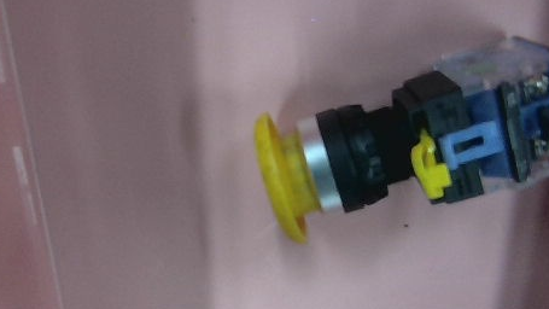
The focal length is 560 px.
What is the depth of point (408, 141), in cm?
14.0
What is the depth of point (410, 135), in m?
0.14
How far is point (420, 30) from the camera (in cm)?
16.1
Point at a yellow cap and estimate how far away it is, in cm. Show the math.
Position in the image: (290, 182)
Endpoints: (267, 114), (307, 238)
Size in the image = √((307 − 267)² + (238 − 114)²) = 130 px
Physical size ≈ 3.7 cm
Distance from the camera = focal length × physical size ÷ size in the image = 560 × 3.7 ÷ 130 = 15.9 cm
